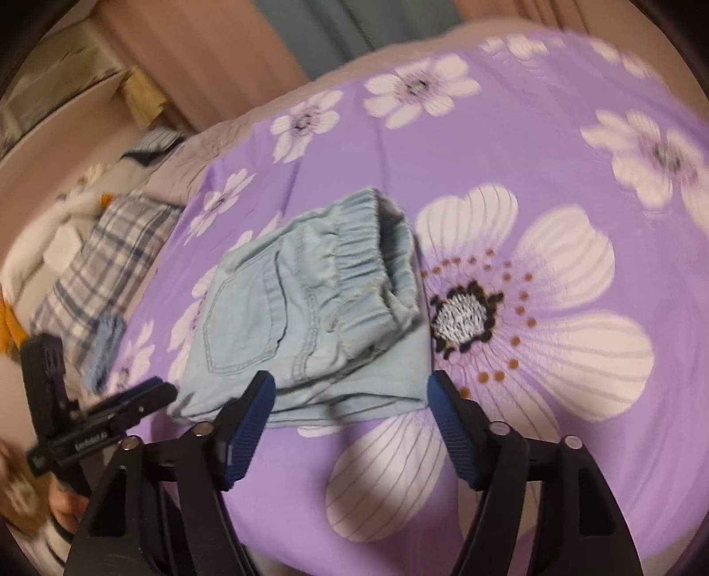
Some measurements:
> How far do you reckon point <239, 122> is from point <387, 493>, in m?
I get 1.473 m.
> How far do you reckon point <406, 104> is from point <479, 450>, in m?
I get 0.525 m.
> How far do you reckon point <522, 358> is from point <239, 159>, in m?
I get 0.828 m.
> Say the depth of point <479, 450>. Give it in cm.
It's about 6.5 cm away.
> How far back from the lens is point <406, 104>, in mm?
Close to 392 mm.
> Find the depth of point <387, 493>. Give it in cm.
Around 11.5 cm.
